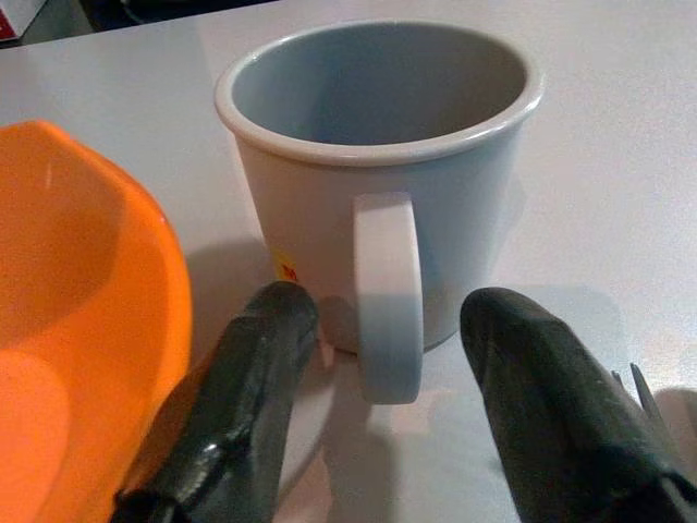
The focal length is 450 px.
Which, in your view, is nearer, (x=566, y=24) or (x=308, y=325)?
(x=308, y=325)

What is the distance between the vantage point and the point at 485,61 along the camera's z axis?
13.0 cm

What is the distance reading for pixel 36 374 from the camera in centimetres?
14.8

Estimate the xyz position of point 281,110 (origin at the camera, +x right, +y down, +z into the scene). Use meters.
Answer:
(-0.024, -0.049, 0.143)

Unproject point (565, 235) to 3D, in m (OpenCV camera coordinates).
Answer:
(0.084, -0.010, 0.175)

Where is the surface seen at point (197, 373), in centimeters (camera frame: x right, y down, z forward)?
(-2.4, 1.7, 6.9)

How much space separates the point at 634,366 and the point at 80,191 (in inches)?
7.07

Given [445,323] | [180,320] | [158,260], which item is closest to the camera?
[180,320]

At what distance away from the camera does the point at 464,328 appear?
101 millimetres

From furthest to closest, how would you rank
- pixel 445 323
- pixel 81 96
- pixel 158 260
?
pixel 81 96 → pixel 445 323 → pixel 158 260

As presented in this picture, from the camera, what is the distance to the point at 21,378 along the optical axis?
0.486 feet

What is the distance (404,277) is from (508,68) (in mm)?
76

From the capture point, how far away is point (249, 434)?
60 mm

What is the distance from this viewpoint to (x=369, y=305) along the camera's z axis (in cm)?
8.1

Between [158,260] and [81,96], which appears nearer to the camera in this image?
[158,260]

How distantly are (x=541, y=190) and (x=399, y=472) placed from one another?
5.39 inches

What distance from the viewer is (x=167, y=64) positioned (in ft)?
1.079

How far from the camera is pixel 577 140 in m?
0.219

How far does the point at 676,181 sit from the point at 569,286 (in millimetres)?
84

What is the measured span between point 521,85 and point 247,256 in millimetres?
118

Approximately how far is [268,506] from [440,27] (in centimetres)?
13.5

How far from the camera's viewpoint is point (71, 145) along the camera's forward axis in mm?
141

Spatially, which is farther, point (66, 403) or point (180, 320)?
point (66, 403)
